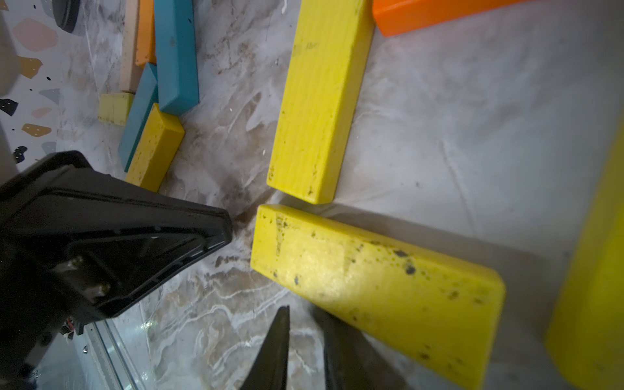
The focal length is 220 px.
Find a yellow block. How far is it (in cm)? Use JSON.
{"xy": [423, 299], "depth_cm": 6.2}
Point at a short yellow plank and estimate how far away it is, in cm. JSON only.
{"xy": [163, 132], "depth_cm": 15.8}
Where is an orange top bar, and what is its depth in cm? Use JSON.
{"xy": [401, 17], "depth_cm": 7.2}
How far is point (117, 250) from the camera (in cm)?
11.4
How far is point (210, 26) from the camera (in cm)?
15.0
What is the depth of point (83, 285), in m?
0.10
